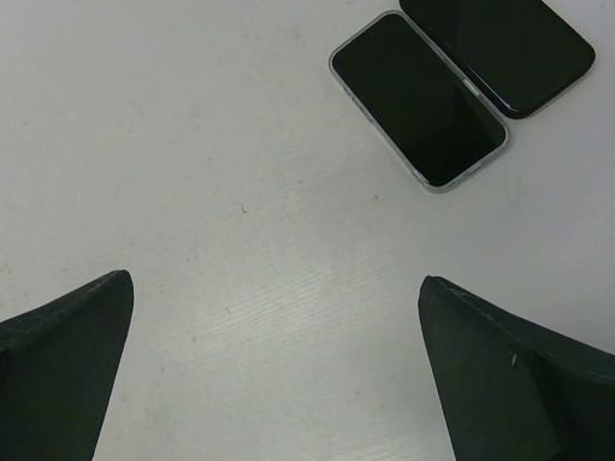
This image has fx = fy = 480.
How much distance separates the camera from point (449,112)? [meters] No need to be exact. It's about 0.37 meters away.
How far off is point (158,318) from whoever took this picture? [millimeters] Its depth is about 403 millimeters.
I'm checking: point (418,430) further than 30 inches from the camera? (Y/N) N.
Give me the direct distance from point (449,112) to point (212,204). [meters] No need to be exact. About 0.21 meters, straight-line.
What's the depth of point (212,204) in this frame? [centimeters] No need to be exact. Around 41 centimeters.
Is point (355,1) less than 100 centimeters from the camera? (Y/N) Y.
